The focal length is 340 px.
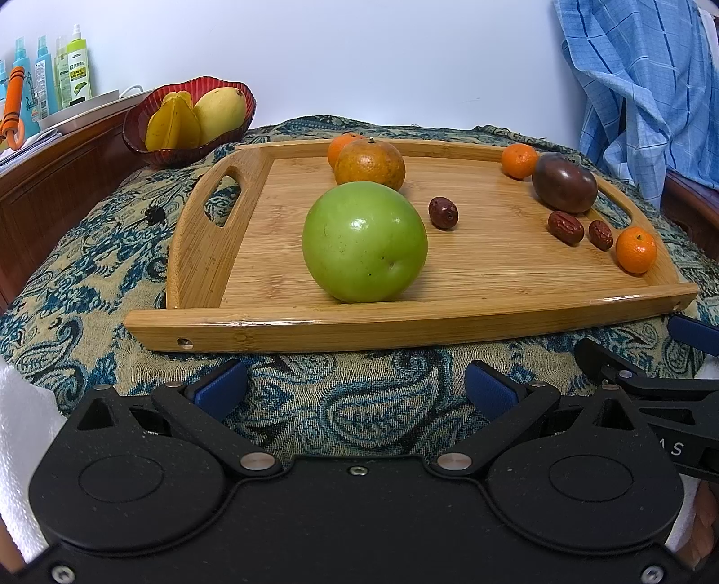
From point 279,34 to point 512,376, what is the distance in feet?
2.26

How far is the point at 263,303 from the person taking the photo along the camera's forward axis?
0.17m

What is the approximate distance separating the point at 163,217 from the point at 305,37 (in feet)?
1.66

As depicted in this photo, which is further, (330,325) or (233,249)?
(233,249)

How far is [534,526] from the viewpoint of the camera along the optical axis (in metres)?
0.04

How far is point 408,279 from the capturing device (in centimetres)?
14.6

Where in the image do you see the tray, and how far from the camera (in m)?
[405,324], 0.143 m

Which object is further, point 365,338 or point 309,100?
point 309,100

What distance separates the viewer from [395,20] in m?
0.51

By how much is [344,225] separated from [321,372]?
0.07 m

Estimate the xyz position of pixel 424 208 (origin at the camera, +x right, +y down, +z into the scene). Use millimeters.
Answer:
(51, -57, 248)

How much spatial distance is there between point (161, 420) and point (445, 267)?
0.542 feet

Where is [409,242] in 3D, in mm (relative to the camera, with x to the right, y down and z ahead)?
(22, -17, 139)

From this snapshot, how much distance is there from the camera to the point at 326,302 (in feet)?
0.56

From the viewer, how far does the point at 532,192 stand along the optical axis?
0.928ft

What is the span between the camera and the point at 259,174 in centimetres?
28.6

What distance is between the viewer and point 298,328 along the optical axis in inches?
5.48

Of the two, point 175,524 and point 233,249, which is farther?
point 233,249
